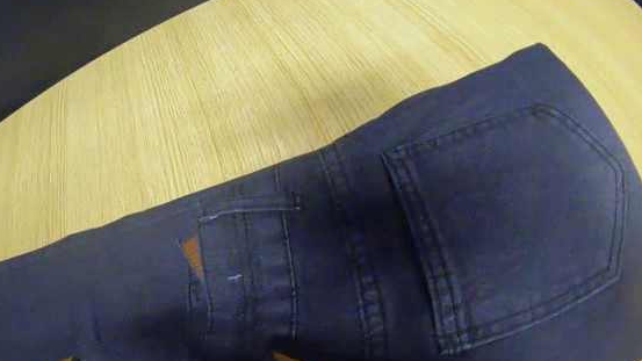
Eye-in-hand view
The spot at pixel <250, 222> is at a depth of 21.1 cm.
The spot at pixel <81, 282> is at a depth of 23.1 cm.
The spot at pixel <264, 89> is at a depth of 31.5 cm.
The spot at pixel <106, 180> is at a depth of 29.7 cm.
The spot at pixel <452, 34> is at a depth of 31.5 cm.
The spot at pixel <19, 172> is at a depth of 32.7 cm.
